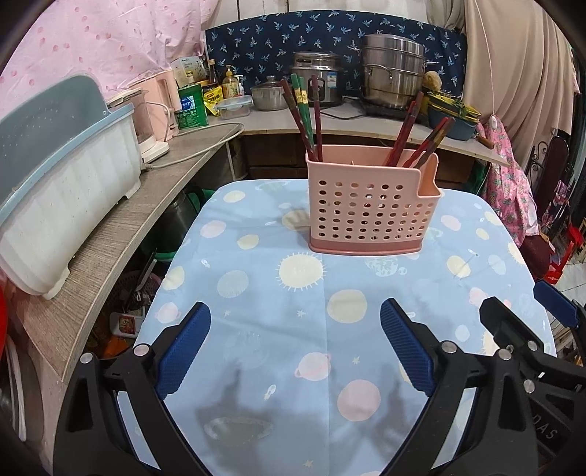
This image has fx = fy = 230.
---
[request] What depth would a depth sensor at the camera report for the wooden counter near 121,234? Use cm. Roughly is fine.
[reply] 30 centimeters from the camera.
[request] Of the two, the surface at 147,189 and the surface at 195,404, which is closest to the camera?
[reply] The surface at 195,404 sits closer.
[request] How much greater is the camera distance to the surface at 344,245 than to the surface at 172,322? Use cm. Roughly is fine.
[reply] Roughly 6 centimeters.
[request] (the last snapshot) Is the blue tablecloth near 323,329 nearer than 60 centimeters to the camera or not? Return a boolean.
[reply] true
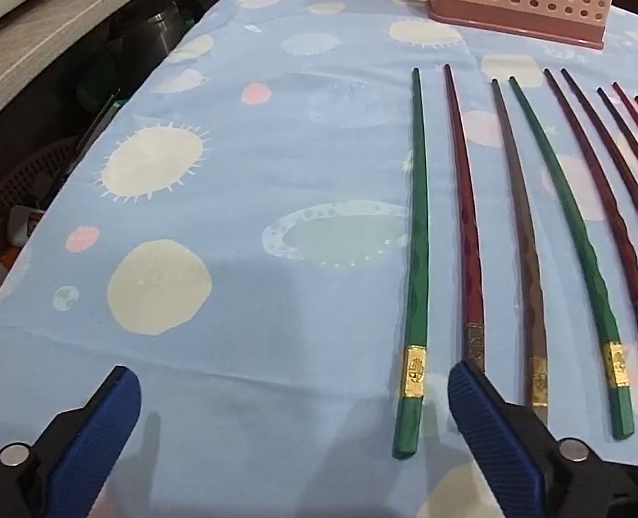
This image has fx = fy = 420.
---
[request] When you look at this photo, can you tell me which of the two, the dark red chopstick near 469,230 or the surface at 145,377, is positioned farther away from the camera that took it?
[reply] The dark red chopstick near 469,230 lies farther out.
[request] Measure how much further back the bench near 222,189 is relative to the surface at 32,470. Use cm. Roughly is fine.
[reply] The bench near 222,189 is 14 centimeters farther back.
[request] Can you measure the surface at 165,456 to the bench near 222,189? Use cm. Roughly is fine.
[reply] They're about 13 centimeters apart.
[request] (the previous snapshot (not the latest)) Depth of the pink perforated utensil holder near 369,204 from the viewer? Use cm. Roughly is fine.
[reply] Close to 27 centimeters.
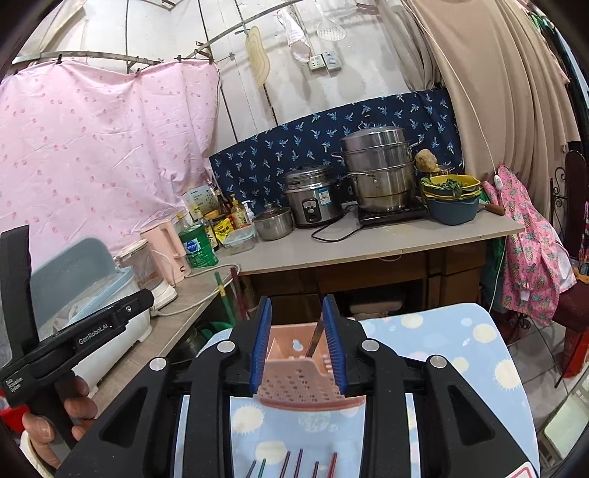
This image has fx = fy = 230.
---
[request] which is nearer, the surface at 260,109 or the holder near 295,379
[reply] The holder near 295,379 is the nearer one.
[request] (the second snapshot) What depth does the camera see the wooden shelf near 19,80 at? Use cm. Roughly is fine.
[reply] That's 20 centimeters.
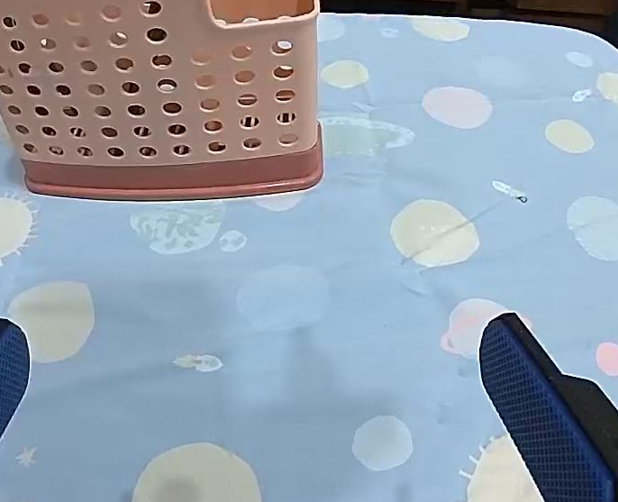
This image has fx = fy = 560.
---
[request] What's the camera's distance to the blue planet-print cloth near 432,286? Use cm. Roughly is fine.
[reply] That's 27 centimeters.
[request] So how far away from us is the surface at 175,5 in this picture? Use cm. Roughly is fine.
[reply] The camera is 22 centimeters from the surface at 175,5.
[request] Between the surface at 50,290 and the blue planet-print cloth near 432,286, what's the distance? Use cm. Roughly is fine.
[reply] Just about 19 centimeters.
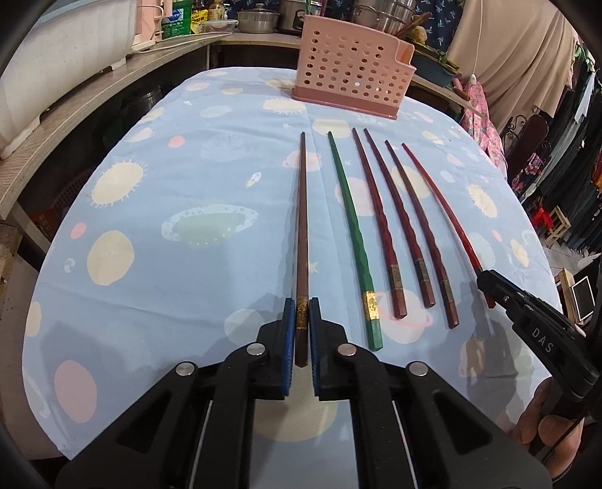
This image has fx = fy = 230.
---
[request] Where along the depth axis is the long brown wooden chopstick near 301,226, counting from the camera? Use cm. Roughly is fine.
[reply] Approximately 17 centimeters.
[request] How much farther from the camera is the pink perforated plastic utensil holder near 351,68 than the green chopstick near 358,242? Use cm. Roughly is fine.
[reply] Estimated 9 centimeters.
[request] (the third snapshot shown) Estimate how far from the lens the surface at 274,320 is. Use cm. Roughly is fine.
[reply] Roughly 104 centimeters from the viewpoint.
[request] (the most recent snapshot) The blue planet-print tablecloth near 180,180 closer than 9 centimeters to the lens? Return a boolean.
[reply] false
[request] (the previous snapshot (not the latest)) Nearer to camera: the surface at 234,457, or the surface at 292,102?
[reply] The surface at 234,457 is the nearer one.
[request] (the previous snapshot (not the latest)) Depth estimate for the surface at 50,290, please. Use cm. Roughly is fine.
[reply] The depth is 27 centimeters.
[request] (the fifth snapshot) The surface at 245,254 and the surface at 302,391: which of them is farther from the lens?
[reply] The surface at 245,254 lies farther out.
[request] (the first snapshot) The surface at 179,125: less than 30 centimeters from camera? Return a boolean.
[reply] false
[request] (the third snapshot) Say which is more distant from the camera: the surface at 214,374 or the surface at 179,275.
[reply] The surface at 179,275 is deeper.
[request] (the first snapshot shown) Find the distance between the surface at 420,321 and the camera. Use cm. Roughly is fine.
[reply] Around 24 centimeters.
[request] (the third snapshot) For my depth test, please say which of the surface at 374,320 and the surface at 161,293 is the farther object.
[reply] My answer is the surface at 161,293.
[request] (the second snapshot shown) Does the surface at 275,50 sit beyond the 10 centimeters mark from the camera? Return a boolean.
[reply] true
